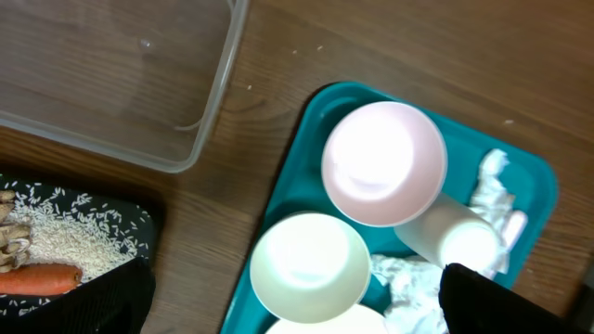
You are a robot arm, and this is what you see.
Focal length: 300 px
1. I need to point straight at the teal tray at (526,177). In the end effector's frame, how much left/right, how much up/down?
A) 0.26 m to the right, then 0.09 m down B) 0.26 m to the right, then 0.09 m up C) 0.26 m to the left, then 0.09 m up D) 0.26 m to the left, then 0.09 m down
A
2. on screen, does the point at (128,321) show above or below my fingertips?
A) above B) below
B
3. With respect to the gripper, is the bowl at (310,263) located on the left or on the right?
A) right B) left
A
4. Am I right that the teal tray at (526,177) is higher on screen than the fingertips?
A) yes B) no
A
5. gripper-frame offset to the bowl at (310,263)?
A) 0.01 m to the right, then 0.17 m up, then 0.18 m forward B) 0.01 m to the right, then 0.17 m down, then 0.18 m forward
B
